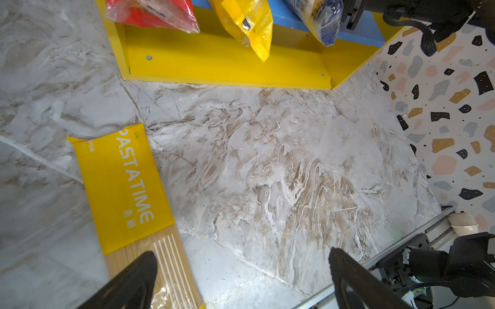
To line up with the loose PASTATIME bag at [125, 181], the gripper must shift left.
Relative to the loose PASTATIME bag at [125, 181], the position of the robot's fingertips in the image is lower.
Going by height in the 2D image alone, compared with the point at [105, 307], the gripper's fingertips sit higher.
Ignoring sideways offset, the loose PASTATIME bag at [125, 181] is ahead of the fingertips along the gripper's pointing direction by 0.13m.
